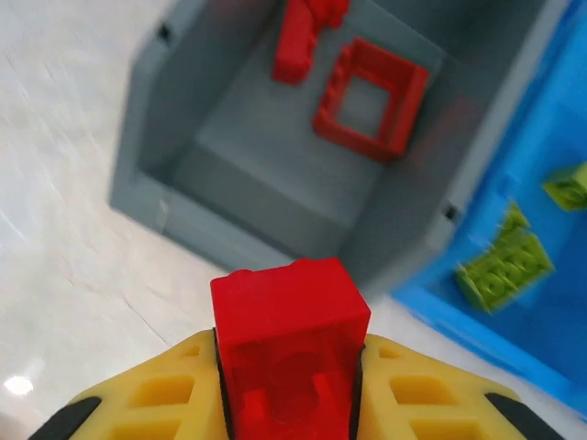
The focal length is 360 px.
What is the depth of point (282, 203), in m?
0.262
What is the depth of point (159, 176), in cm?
22.1
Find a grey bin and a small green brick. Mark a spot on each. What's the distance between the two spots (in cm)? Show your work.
Grey bin: pixel (225, 169), depth ≈ 25.7 cm
Small green brick: pixel (565, 185), depth ≈ 27.8 cm
Difference in the image plane ≈ 26.2 cm
Depth difference = 27.8 - 25.7 = 2.1 cm
Straight-line distance = √(difference in the image plane² + depth difference²) = √(26.2² + 2.1²) = 26.3 cm
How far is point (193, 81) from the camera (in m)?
0.187
